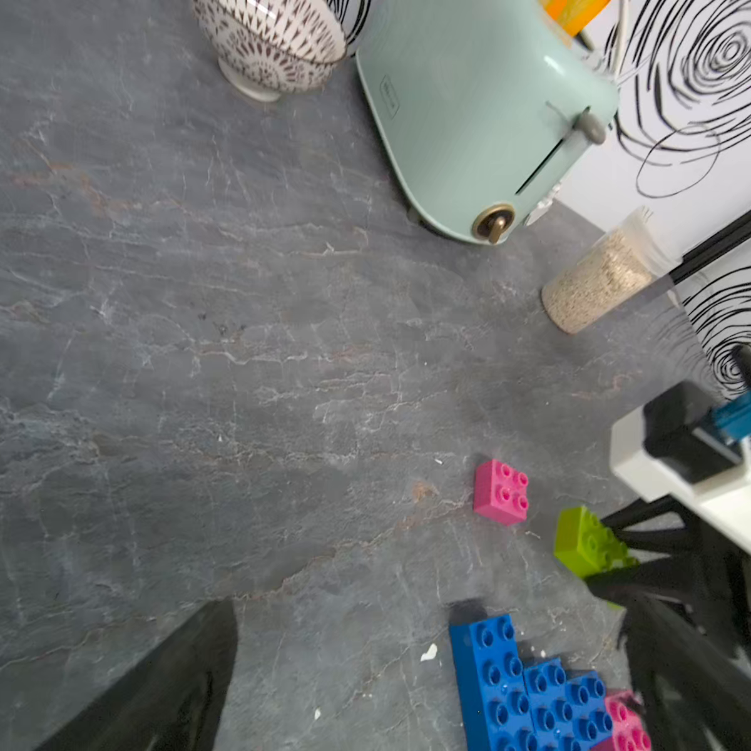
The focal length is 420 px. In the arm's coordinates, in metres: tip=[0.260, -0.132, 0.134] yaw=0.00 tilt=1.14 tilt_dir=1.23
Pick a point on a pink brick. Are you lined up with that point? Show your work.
Pink brick: at (500, 486)
Going straight down, the gripper lands at: (253, 640)
Offset right in the picture ≈ 0.137 m
Offset up in the picture ≈ 0.085 m
Picture right, in the arm's axes = (cos(yaw), sin(yaw)) = (cos(0.00), sin(0.00)) = (1.000, 0.000)
Picture up, in the arm's axes = (-sin(yaw), cos(yaw)) = (0.000, 1.000)
Move = offset right * picture right + offset up * picture up = 0.137 * (1.000, 0.000) + 0.085 * (0.000, 1.000) = (0.137, 0.085) m
Goal = tip + move = (0.260, -0.132) + (0.137, 0.085) = (0.397, -0.047) m
Length of the move = sqrt(0.137^2 + 0.085^2) = 0.161 m
Lined up (within 0.02 m)? 0.161 >= 0.02, so no
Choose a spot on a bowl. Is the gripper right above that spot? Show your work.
Bowl: at (250, 37)
Going straight down, the gripper lands at: (253, 640)
Offset right in the picture ≈ -0.086 m
Offset up in the picture ≈ 0.314 m
Picture right, in the arm's axes = (cos(yaw), sin(yaw)) = (cos(0.00), sin(0.00)) = (1.000, 0.000)
Picture up, in the arm's axes = (-sin(yaw), cos(yaw)) = (0.000, 1.000)
Move = offset right * picture right + offset up * picture up = -0.086 * (1.000, 0.000) + 0.314 * (0.000, 1.000) = (-0.086, 0.314) m
Goal = tip + move = (0.260, -0.132) + (-0.086, 0.314) = (0.174, 0.182) m
Length of the move = sqrt((-0.086)^2 + 0.314^2) = 0.326 m
Lined up (within 0.02 m)? 0.326 >= 0.02, so no
